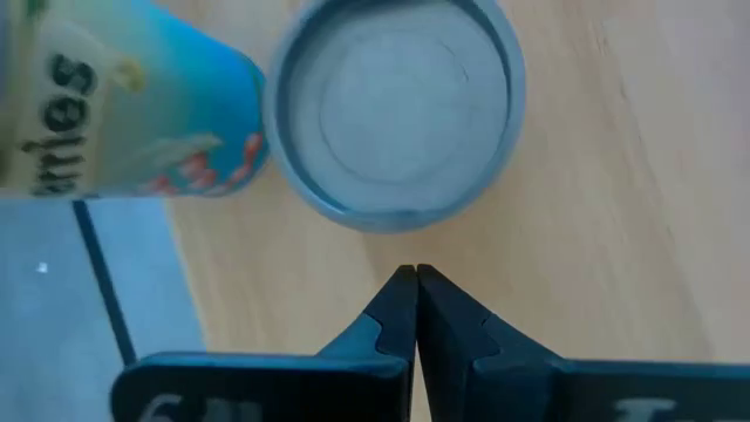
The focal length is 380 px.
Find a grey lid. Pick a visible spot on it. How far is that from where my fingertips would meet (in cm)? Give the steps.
Where the fingertips would meet: at (413, 281), depth ~ 11.0 cm
Grey lid: at (391, 87), depth ~ 10.3 cm
Ahead = object depth - fingertip depth = 10.3 - 11.0 = -0.7 cm
Right of the fingertips ~ -0.6 cm
Down from the fingertips ~ -5.4 cm
Total distance = sqrt(ahead**2 + right**2 + down**2) = sqrt((-0.7)**2 + (-0.6)**2 + (-5.4)**2) = 5.5 cm
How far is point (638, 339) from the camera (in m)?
0.132
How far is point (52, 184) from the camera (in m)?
0.093
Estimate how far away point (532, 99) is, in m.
0.137
